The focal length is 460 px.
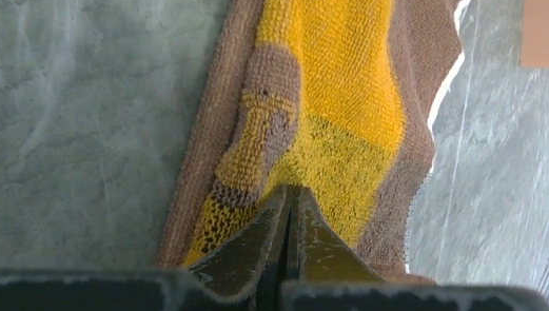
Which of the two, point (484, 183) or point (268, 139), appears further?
point (484, 183)

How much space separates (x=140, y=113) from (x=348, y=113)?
68mm

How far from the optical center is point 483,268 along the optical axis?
0.380 m

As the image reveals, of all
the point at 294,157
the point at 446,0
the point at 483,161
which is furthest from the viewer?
the point at 483,161

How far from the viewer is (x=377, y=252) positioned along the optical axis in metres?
0.183

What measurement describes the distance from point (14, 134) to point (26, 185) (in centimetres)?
1.1

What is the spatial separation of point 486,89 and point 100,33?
0.965 feet

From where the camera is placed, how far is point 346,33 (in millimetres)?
144

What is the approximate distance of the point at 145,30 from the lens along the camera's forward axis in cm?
11.5

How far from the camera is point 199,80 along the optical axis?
0.426 feet

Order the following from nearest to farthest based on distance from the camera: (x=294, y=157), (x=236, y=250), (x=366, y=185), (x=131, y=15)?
(x=236, y=250)
(x=131, y=15)
(x=294, y=157)
(x=366, y=185)

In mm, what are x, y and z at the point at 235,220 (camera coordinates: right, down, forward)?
(-10, 18, 126)

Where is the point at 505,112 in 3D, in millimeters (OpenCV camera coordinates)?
(198, -37, 372)

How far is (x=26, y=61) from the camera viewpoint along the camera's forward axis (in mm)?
97

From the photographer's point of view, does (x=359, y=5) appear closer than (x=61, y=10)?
No

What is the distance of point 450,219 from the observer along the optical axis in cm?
30.2

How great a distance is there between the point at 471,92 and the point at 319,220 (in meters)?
0.237

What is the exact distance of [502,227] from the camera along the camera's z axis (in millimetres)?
413

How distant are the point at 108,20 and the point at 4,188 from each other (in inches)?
1.68

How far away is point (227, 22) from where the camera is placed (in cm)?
13.1

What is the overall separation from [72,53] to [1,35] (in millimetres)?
14

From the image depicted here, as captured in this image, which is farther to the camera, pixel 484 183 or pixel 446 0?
pixel 484 183

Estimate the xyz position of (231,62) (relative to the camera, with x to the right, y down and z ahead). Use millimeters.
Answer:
(-12, -26, 129)
